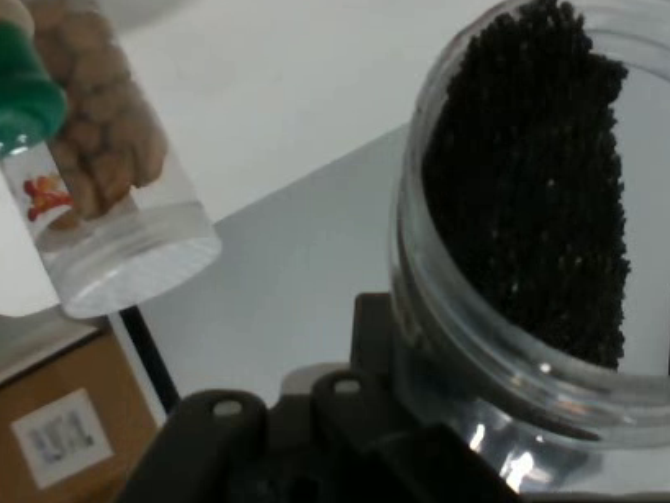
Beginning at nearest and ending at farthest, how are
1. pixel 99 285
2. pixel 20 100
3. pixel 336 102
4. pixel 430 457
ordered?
pixel 430 457 → pixel 20 100 → pixel 99 285 → pixel 336 102

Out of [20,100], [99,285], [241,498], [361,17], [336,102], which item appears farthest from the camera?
[336,102]

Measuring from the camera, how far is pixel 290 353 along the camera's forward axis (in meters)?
1.12

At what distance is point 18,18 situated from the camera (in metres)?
0.26

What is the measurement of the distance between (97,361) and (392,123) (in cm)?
67.0

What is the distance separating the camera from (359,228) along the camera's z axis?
105.9 cm

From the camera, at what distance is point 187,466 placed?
12.4 centimetres

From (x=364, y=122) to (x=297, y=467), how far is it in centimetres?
61.1

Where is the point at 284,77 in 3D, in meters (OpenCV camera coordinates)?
(-0.030, -0.103, 0.584)

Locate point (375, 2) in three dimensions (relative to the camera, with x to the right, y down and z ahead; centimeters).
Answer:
(2.3, -13.9, 54.8)

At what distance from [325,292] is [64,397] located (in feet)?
1.36

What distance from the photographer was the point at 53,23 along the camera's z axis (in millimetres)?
387

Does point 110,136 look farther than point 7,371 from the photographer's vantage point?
No

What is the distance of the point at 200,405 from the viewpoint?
138mm

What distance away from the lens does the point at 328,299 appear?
1088 millimetres

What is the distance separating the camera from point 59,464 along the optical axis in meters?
1.28

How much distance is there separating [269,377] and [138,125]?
2.526 feet

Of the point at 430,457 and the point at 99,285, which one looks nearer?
the point at 430,457

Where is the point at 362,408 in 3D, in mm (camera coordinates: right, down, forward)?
(4, 21, 136)

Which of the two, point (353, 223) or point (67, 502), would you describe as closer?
point (353, 223)

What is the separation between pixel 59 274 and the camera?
0.37m

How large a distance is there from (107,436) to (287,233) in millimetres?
388

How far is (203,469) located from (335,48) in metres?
0.48
